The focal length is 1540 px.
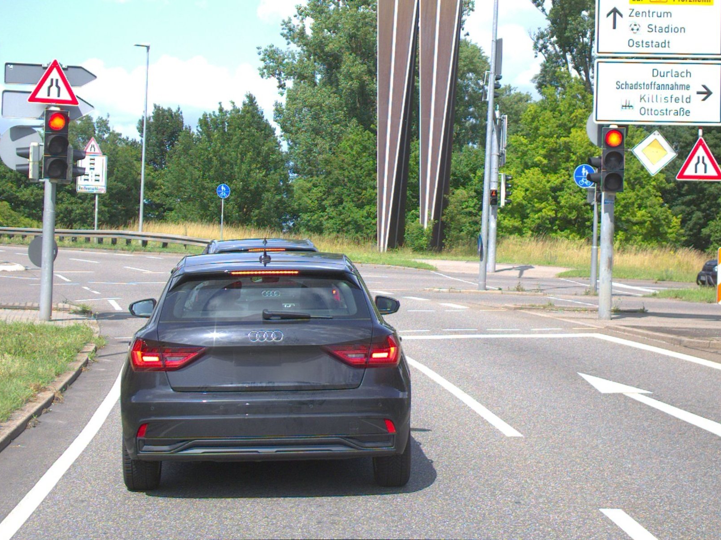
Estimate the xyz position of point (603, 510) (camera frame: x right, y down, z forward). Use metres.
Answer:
(1.36, 1.34, 8.67)

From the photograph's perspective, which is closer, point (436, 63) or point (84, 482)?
point (84, 482)

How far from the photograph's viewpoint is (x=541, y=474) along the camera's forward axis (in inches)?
389

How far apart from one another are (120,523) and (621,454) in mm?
4040

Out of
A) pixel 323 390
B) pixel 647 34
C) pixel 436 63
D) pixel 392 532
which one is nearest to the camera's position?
pixel 392 532

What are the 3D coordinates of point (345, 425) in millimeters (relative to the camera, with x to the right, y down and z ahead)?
(-84, 865, 8668)

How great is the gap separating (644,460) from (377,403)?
2761 millimetres

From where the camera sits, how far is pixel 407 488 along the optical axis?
9.10 meters

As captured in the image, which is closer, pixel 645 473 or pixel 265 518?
pixel 265 518

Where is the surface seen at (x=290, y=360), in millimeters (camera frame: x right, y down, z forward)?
(-394, 510, 8745)

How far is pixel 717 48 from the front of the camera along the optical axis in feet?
86.8

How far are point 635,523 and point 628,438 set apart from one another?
140 inches

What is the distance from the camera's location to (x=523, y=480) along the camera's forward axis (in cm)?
956

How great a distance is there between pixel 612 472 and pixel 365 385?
7.03 feet

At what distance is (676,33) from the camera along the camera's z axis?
87.1 ft

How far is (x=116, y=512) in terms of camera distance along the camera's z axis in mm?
8675

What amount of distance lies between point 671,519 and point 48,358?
31.9ft

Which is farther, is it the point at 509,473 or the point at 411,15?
the point at 411,15

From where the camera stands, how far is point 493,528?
8.68 metres

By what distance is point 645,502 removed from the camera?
898cm

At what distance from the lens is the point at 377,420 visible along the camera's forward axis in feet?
28.6

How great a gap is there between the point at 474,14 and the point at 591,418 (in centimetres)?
5535

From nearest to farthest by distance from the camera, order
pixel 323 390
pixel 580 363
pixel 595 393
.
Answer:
pixel 323 390 < pixel 595 393 < pixel 580 363
